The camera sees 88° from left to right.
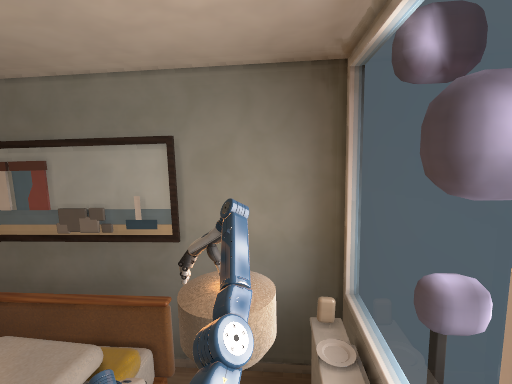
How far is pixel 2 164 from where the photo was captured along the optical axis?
2238 millimetres

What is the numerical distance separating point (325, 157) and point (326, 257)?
81.2 centimetres

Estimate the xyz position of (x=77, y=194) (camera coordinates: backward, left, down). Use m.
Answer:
(-2.236, 1.511, 0.021)

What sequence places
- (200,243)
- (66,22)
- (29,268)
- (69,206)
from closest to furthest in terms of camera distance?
(200,243) < (66,22) < (69,206) < (29,268)

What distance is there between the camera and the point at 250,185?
2140mm

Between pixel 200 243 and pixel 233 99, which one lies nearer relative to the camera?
pixel 200 243

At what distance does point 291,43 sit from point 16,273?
10.100ft

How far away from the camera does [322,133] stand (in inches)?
80.10

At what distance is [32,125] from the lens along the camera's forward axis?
2.244 meters

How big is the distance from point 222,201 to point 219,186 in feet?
0.415

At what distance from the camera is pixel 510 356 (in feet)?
1.844

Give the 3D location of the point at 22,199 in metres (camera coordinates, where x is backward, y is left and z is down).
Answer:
(-2.268, 2.005, 0.064)

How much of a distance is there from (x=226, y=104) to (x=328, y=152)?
2.889ft

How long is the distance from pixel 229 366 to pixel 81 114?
2.372m

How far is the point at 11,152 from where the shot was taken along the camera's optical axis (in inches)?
88.23

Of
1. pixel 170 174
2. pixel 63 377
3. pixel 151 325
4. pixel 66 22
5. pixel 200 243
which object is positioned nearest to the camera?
pixel 200 243

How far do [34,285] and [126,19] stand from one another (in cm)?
249.8

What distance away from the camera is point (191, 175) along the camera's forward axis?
2174 millimetres

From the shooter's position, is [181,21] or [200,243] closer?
[200,243]

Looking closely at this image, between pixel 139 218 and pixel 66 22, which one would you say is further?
pixel 139 218

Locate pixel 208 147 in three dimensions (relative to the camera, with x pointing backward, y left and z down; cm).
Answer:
(-213.0, 38.3, -35.9)

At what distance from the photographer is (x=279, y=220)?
215.6cm

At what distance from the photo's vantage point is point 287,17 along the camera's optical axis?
1353 mm
